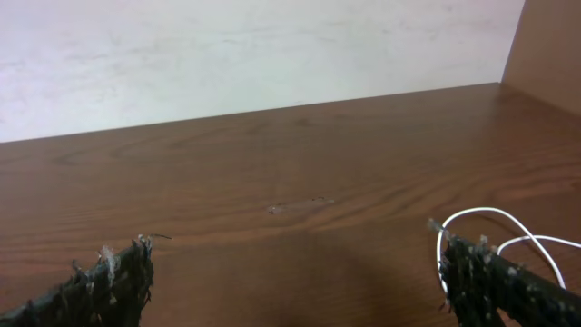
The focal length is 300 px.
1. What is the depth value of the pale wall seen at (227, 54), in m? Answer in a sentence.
The distance between the lens and the pale wall seen at (227, 54) is 0.549 m.
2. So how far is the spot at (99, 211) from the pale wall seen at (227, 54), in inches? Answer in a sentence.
Taking depth into account, the spot at (99, 211) and the pale wall seen at (227, 54) are 13.4 in apart.
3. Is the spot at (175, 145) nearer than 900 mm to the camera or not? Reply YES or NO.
YES.
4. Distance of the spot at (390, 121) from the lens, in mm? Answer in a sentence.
Relative to the camera, the spot at (390, 121) sits at a depth of 523 mm.
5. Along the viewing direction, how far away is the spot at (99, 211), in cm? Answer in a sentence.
The estimated depth of the spot at (99, 211) from the camera is 36.9 cm.
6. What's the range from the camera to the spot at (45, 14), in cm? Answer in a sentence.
The range from the camera to the spot at (45, 14) is 47.8 cm.
